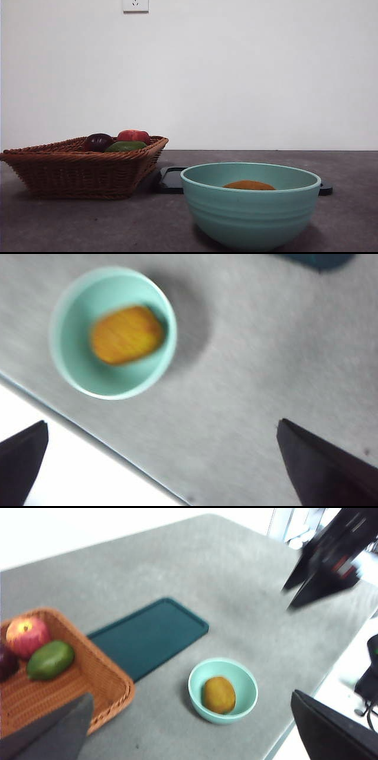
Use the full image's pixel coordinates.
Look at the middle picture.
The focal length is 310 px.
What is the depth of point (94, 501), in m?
0.329
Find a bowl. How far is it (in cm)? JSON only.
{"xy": [78, 359], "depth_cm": 31.0}
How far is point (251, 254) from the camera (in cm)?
30.9
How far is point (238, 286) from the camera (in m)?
0.309
